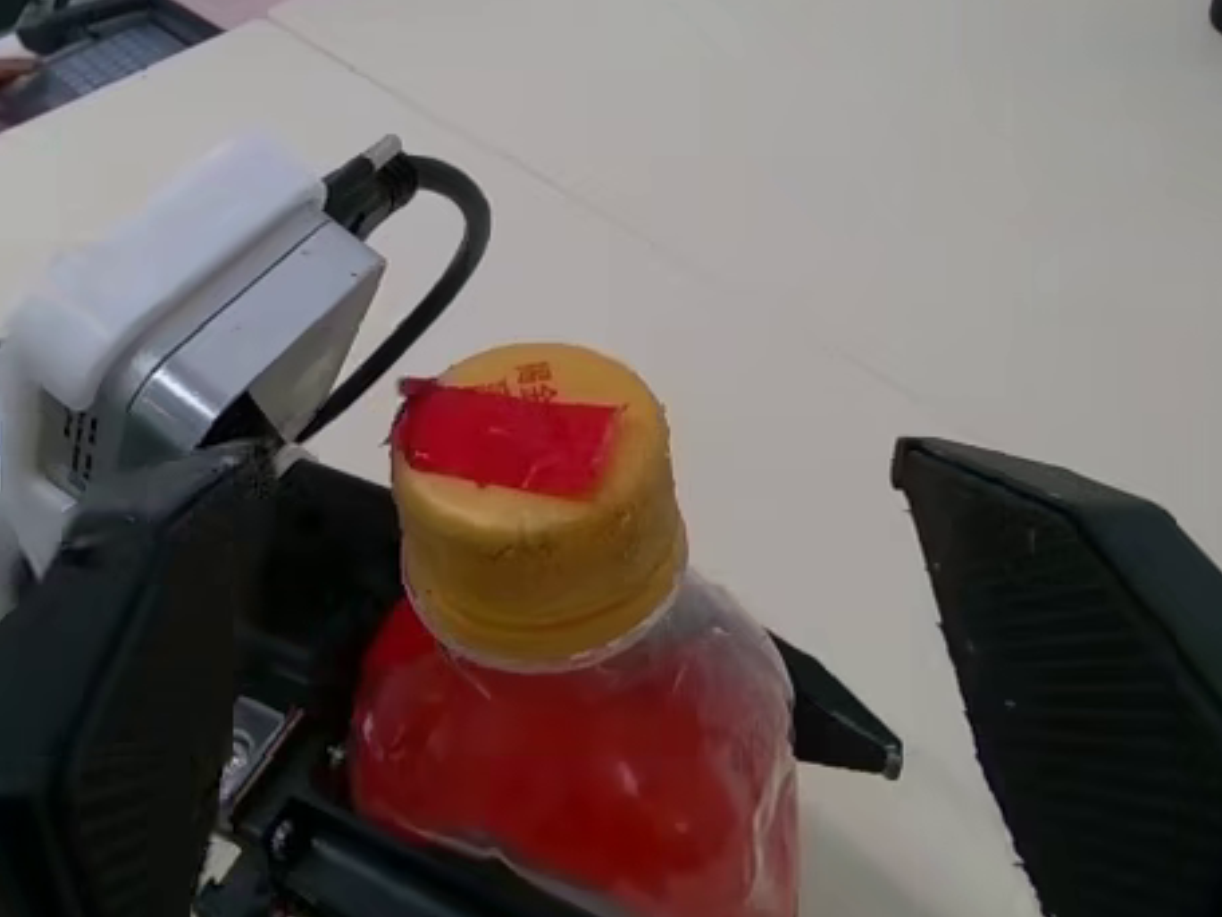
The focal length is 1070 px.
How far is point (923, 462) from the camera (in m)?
0.10
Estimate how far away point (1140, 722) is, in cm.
6.8
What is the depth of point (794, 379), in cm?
35.9
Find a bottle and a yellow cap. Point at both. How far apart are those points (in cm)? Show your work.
Bottle: at (641, 746), depth ~ 12.3 cm
Yellow cap: at (523, 577), depth ~ 10.3 cm
Gap in the image plane ~ 2.7 cm
Depth gap = 12.3 - 10.3 = 2.0 cm
Distance = sqrt(gap in the image plane**2 + depth gap**2) = sqrt(2.7**2 + 2.0**2) = 3.4 cm
